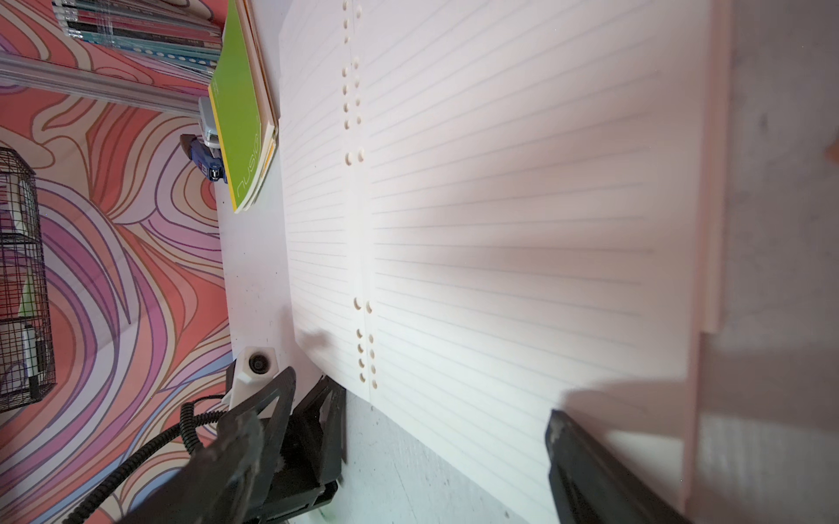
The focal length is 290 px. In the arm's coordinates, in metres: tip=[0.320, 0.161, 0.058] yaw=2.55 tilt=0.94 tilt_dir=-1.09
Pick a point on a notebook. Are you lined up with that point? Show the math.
Notebook: pixel (496, 186)
Where the gripper would land, going straight down: (492, 386)
Offset right in the image ~ 0.003 m
Offset up in the image ~ 0.076 m
Image right, in the arm's axes = (cos(yaw), sin(yaw)) = (cos(2.55), sin(2.55)) = (-0.830, 0.558)
Image up, in the arm's axes = (-sin(yaw), cos(yaw)) = (-0.558, -0.830)
Move = offset right * image right + offset up * image up = 0.003 * (-0.830, 0.558) + 0.076 * (-0.558, -0.830) = (-0.045, -0.061) m
Target = tip + move = (0.320, 0.161) + (-0.045, -0.061) = (0.275, 0.100) m
Length of the move = sqrt((-0.045)**2 + (-0.061)**2) = 0.076 m
Lined up (within 0.02 m)? 0.076 >= 0.02, so no
